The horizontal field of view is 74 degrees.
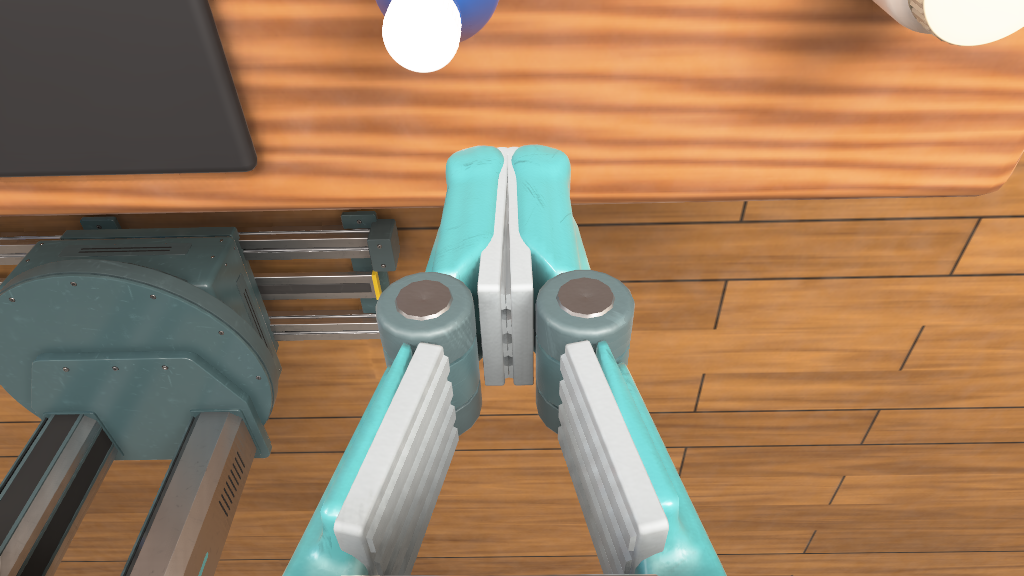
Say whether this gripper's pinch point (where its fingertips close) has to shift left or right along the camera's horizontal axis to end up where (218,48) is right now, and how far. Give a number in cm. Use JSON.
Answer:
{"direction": "left", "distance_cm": 21.3}

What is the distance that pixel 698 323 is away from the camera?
132.4 centimetres

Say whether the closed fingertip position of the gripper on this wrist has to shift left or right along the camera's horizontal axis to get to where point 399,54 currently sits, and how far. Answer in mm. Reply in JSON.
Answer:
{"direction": "left", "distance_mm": 47}

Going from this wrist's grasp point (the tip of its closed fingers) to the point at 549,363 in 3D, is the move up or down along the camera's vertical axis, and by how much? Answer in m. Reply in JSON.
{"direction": "down", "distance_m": 0.023}

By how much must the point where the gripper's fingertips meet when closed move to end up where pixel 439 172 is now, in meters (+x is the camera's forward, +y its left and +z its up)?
(0.441, 0.061, 0.088)

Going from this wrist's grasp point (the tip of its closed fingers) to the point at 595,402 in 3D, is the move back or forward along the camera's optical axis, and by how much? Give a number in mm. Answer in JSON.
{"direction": "back", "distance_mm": 48}

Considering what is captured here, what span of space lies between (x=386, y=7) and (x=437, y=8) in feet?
0.20

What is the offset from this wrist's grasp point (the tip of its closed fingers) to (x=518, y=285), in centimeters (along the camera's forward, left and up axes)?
(-3.0, -0.2, -1.1)

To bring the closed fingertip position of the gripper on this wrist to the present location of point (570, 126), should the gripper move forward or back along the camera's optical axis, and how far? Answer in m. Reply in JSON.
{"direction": "forward", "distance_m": 0.413}

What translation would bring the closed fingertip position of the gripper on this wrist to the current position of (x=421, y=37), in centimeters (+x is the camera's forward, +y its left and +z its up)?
(14.4, 3.7, 9.3)

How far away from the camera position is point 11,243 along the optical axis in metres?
1.15

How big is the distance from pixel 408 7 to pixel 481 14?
6.6 centimetres

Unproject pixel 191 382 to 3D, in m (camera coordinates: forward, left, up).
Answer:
(1.053, 0.499, -0.147)

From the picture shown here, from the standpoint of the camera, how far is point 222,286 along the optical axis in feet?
3.42

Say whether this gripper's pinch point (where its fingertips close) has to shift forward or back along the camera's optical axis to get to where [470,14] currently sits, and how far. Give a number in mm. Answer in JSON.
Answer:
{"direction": "forward", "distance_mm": 182}

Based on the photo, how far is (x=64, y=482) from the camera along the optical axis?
1030mm

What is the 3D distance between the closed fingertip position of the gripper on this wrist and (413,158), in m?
0.45

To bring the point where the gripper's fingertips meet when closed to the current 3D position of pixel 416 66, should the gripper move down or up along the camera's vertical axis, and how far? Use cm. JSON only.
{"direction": "up", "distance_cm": 8.3}

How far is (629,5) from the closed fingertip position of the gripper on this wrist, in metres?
0.41

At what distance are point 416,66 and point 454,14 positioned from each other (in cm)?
2.7
